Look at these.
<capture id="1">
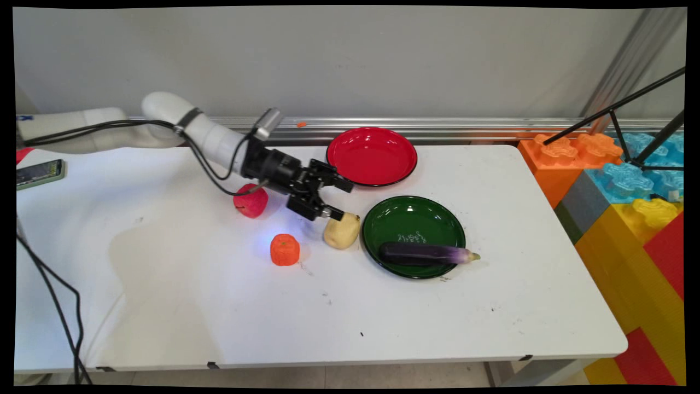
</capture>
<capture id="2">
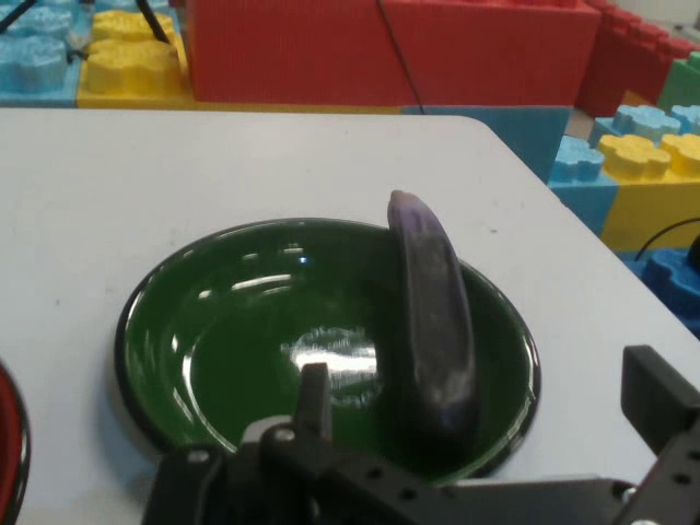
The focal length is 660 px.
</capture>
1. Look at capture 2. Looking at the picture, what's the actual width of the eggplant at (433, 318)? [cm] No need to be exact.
4 centimetres
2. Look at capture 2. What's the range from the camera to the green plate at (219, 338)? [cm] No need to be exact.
38 centimetres
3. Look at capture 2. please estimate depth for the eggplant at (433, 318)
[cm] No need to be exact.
35 centimetres
